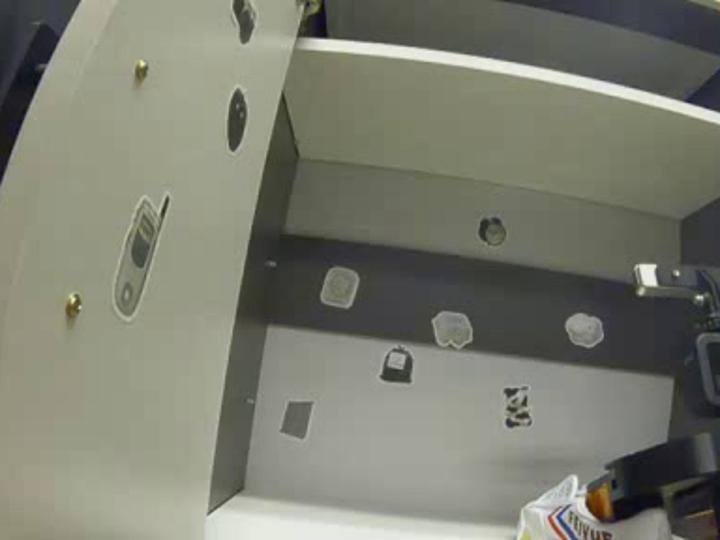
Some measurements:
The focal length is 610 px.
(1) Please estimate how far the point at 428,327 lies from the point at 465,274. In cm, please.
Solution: 8.0 centimetres.
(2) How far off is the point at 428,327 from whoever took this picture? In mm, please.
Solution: 665 millimetres.
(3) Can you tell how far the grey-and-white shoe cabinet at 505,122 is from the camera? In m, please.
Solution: 0.564 metres.
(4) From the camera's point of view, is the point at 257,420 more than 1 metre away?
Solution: No.
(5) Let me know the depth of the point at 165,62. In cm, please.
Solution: 24.2 centimetres.
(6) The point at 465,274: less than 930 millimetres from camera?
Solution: Yes.
